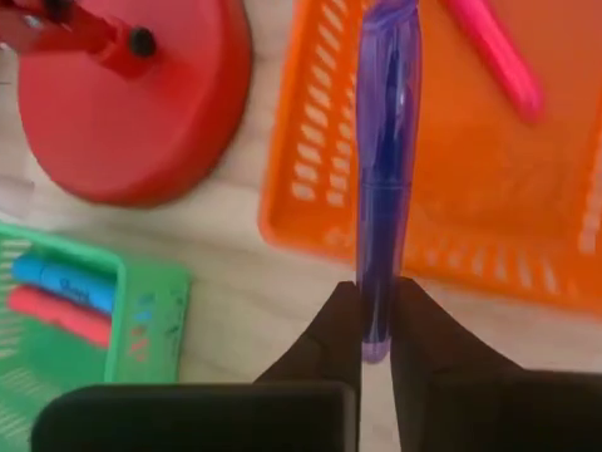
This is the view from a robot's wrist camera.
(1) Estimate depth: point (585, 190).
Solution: 5.6 inches
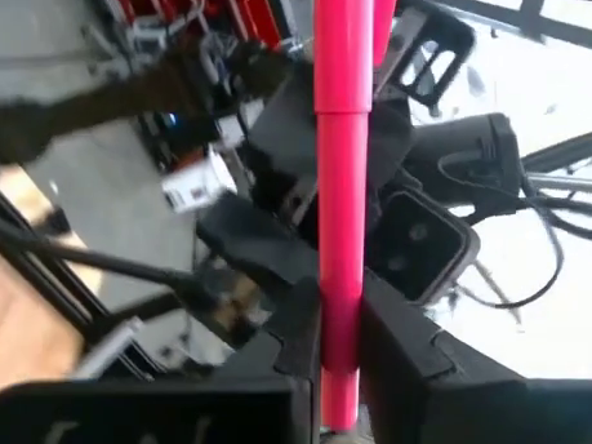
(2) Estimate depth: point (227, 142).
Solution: 178.7 inches
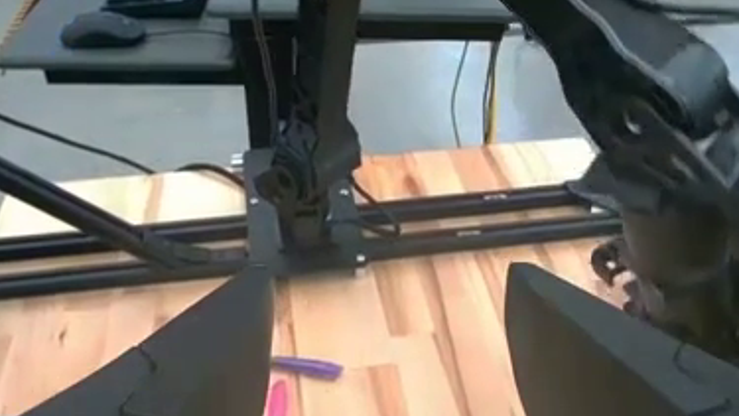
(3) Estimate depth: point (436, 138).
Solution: 92.6 inches
